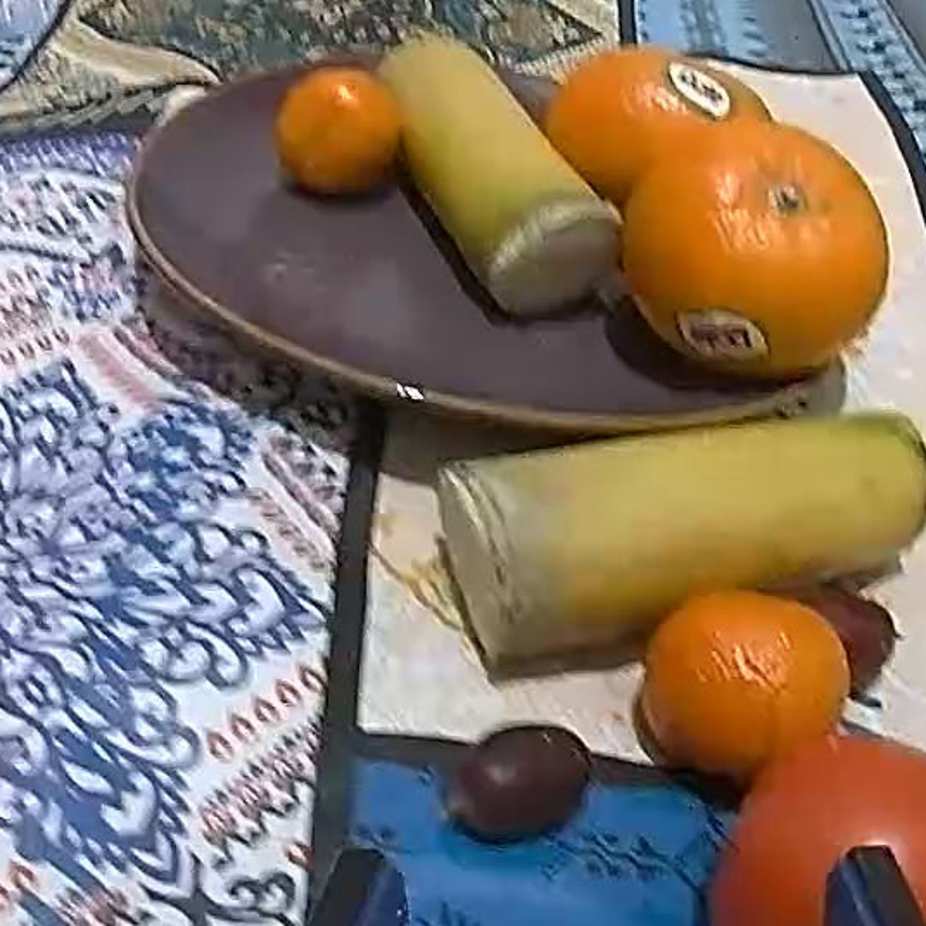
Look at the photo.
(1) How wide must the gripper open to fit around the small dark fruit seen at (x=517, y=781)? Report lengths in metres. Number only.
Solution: 0.023
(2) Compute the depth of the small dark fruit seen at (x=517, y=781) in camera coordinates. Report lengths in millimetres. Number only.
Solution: 169
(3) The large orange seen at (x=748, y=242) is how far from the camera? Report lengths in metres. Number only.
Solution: 0.219
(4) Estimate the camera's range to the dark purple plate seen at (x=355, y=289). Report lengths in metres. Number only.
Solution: 0.240
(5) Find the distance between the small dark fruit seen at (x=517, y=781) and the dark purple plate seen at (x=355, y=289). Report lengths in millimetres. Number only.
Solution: 134
